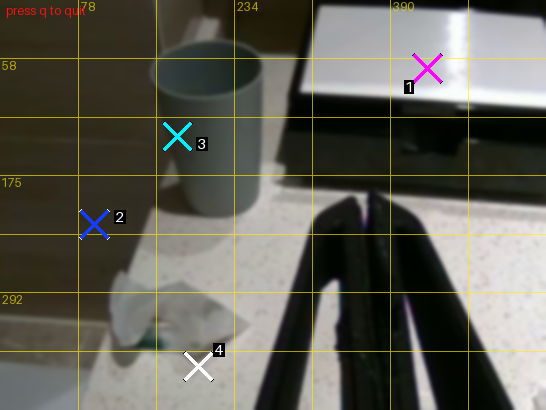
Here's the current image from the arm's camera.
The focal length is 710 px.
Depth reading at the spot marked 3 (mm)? Approx. 486 millimeters
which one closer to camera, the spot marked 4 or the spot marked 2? The spot marked 4
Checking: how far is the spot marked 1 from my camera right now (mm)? Approx. 559 millimeters
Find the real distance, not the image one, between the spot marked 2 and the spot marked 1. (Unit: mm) Approx. 352 millimeters
